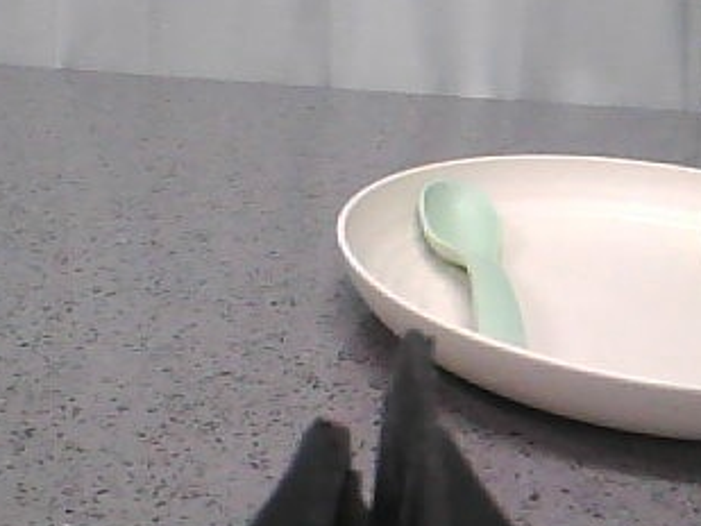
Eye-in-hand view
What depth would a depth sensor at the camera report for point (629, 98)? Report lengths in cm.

75.2

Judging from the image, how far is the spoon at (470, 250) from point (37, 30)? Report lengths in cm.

43.1

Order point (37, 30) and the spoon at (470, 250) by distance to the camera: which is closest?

spoon at (470, 250)

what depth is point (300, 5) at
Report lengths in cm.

73.6

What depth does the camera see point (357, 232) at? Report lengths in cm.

41.3

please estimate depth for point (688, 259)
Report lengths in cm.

46.1

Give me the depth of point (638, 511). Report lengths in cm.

29.4

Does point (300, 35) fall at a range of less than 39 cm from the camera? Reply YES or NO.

NO

